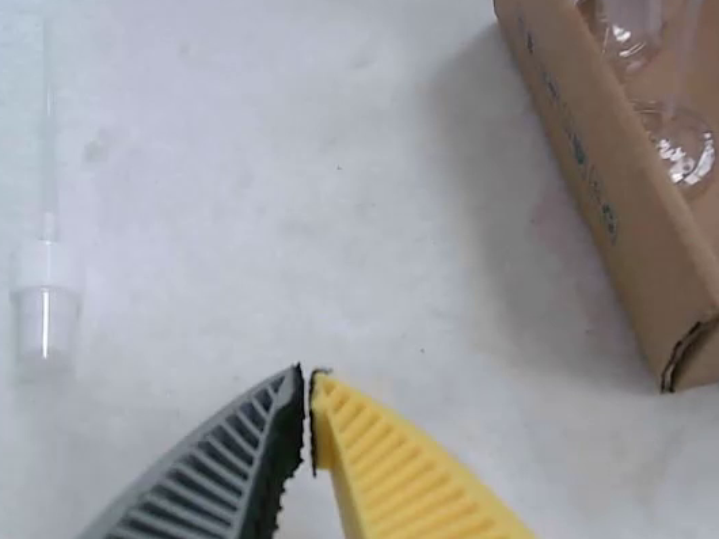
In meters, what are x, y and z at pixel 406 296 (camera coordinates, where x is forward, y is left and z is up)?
(0.218, -0.017, -0.010)

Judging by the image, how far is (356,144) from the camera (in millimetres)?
260

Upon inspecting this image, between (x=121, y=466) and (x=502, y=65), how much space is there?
21.8cm

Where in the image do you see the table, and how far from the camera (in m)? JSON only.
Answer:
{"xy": [323, 167], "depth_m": 0.258}

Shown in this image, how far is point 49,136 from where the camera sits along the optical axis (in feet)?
0.975

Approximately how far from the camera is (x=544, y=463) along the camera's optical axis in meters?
0.188

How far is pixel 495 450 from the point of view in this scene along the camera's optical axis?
0.623 feet

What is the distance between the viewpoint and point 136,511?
0.089 m

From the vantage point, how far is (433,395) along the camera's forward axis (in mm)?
199

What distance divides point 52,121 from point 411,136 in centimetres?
17.9

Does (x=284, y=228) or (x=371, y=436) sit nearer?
(x=371, y=436)

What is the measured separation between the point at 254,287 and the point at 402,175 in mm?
76

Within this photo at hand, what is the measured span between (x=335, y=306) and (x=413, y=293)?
29 millimetres

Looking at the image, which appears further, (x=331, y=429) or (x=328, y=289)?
(x=328, y=289)

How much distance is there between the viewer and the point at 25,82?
32.3 centimetres

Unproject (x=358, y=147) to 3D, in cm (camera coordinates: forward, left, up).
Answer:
(25.9, 0.0, 5.1)

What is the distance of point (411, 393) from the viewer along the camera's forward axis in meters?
0.200

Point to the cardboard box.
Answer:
(636,281)

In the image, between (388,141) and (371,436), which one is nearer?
(371,436)
